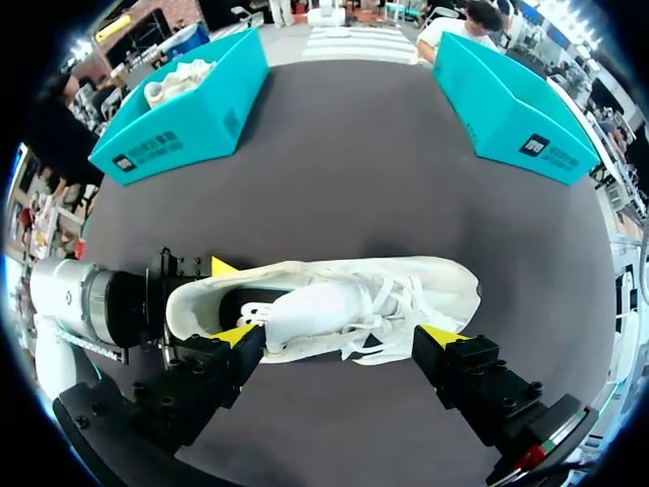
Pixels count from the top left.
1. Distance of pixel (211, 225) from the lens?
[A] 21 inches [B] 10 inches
[B] 10 inches
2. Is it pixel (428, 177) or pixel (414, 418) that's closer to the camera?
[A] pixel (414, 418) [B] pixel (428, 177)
[A] pixel (414, 418)
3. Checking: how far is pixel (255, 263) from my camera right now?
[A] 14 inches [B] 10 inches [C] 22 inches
[B] 10 inches
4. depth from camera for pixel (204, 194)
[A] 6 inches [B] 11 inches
[B] 11 inches
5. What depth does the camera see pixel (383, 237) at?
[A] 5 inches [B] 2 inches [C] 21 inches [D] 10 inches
[D] 10 inches
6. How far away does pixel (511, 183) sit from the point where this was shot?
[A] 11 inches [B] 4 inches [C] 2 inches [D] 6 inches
[A] 11 inches
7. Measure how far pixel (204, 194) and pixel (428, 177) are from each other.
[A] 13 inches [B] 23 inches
[A] 13 inches
